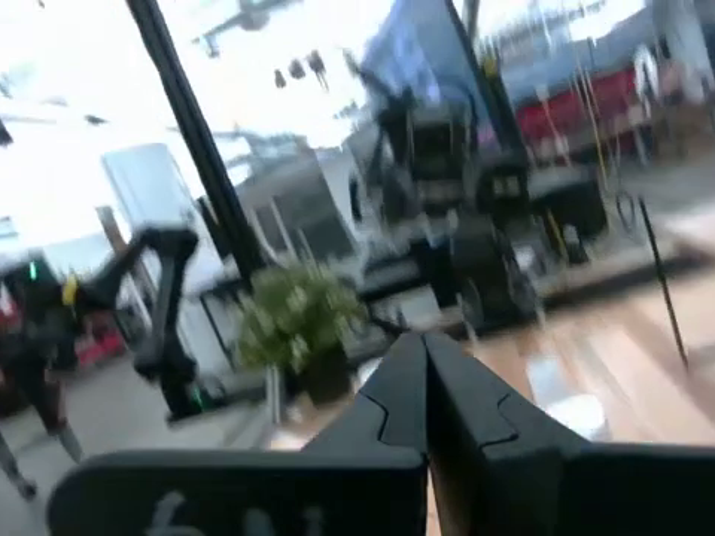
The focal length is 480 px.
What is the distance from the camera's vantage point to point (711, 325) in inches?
22.34

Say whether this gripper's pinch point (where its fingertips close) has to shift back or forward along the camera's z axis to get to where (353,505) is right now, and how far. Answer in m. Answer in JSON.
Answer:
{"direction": "back", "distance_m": 0.072}

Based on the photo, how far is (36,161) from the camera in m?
3.188

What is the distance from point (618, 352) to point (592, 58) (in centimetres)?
355.4

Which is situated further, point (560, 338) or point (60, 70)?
point (60, 70)

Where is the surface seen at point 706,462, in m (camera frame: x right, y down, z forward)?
(0.026, 0.014, 0.035)

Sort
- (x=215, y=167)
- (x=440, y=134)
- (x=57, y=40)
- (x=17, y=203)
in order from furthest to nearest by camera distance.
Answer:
(x=17, y=203), (x=57, y=40), (x=215, y=167), (x=440, y=134)

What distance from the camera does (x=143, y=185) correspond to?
135.14 inches

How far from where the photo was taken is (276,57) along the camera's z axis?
3.479 meters

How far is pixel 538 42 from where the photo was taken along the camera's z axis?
11.388 feet

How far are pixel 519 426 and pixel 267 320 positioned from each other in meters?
0.655

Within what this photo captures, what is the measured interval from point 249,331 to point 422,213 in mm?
330

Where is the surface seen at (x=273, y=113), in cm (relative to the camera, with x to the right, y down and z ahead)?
(-60.8, -111.7, 353.2)

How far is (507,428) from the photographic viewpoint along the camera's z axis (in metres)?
0.064

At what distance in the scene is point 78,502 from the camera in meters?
0.037

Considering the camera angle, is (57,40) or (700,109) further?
(700,109)

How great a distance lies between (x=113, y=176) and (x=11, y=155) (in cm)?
58.6

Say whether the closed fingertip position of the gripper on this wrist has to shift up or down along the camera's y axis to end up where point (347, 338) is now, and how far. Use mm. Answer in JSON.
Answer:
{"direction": "down", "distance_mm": 83}

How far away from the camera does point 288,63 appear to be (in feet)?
11.452

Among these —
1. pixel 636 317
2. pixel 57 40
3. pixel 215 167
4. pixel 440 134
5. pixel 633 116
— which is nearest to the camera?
pixel 440 134

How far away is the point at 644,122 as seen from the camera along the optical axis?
3439mm

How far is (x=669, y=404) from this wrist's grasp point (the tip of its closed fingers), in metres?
0.469

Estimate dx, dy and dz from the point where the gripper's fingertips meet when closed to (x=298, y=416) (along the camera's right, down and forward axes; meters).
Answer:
(-0.104, 0.209, 0.638)

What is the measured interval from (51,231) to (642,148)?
4.195 metres

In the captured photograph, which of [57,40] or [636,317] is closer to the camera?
[636,317]

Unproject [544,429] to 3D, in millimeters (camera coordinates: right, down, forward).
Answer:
(25, 21, 63)

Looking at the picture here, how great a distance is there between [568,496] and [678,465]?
0.010 m
